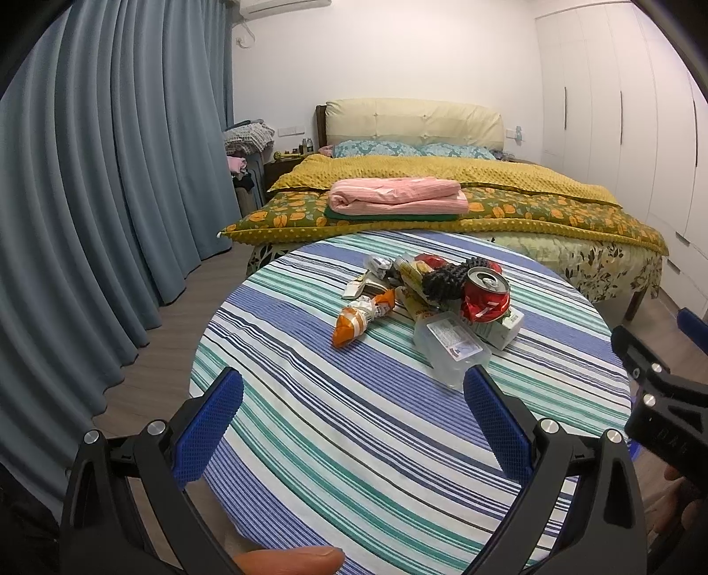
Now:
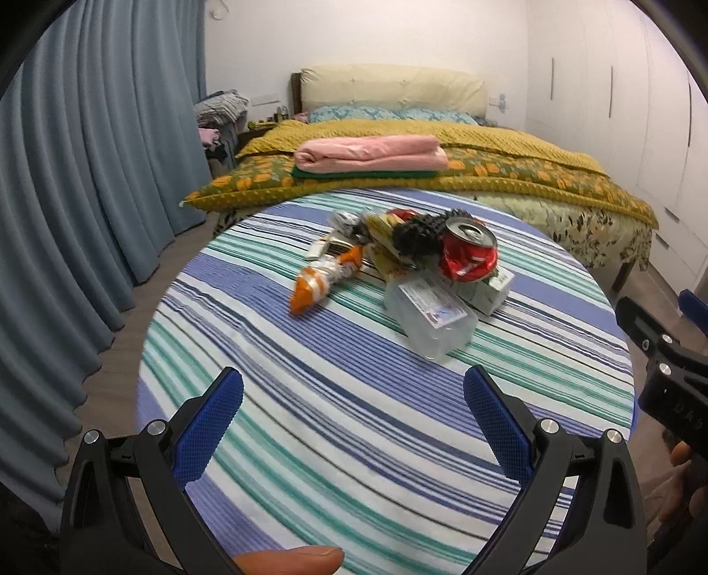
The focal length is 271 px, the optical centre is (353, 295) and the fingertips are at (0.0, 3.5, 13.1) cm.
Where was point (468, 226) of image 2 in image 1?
[485, 274]
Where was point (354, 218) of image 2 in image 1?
[387, 263]
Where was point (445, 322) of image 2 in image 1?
[464, 356]
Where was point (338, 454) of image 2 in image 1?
[375, 461]
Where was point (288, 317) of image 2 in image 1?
[330, 349]
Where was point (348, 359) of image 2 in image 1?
[383, 386]
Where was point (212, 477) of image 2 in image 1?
[262, 481]
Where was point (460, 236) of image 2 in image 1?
[478, 285]
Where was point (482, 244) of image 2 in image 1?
[497, 291]
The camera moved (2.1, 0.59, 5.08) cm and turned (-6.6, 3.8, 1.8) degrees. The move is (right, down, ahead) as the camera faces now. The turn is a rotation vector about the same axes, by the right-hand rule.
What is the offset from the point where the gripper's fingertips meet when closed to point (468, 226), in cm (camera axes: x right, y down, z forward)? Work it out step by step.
Same point in image 1: (485, 274)
Lens distortion: too large to triangulate
Depth by eye ≈ 25.6 cm
Right of the camera ≈ 11.9 cm
Down from the camera ≈ -7.2 cm
Offset = (right, down, depth) - fingertips = (11.9, -7.2, 25.6) - (0.0, 3.5, 13.1) = (11.9, -10.7, 12.5) cm
Between the fingers? no
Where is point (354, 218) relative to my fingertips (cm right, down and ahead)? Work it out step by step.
Same point in image 1: (387, 263)
Lens distortion: small
With the camera's turn undone = (387, 263) rotated by (6.6, -3.8, -1.8) degrees = (368, 230)
Disparity in x = 368 - 354 = 14 px
Pixels from centre = 368 - 353 = 15 px
Depth = (focal length × move right - pixels from centre × move ahead) / disparity = (271 × 2.1 - 15 × 5.08) / 14 = (569.1 - 76.2) / 14 = 492.9 / 14 = 35.2 cm
Right of the camera ≈ 0.1 cm
Down from the camera ≈ -10.4 cm
Offset = (right, down, depth) - fingertips = (0.1, -10.4, 35.2) - (0.0, 3.5, 13.1) = (0.1, -13.9, 22.1) cm
Between the fingers? no
